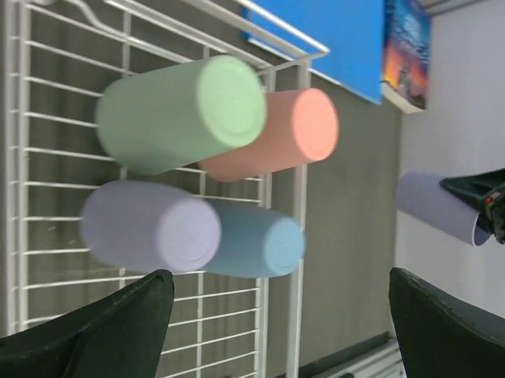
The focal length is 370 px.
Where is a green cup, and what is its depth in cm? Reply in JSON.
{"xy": [175, 116], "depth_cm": 24.7}
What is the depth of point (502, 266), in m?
0.691
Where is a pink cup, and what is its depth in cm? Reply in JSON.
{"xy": [298, 136], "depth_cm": 29.9}
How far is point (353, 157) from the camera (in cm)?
65.9
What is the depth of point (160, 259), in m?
0.245
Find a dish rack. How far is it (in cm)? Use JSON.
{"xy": [69, 47], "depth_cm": 33.1}
